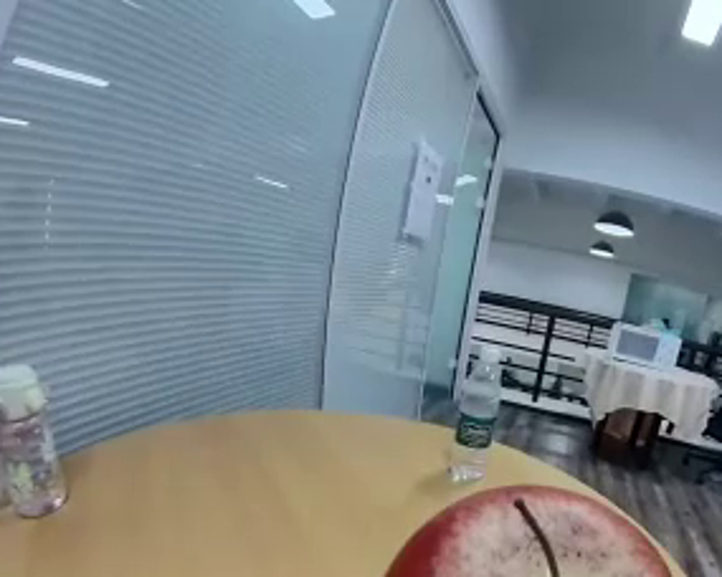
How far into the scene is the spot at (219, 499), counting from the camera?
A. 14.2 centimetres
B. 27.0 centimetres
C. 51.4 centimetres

C

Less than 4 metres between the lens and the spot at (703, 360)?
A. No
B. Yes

B

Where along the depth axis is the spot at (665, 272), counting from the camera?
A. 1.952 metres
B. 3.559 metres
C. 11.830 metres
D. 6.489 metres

B

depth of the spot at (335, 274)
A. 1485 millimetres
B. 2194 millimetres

A

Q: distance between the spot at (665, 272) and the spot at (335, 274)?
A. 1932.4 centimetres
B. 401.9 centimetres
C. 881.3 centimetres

B

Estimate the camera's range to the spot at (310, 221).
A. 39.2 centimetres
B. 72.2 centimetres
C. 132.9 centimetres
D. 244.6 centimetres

C

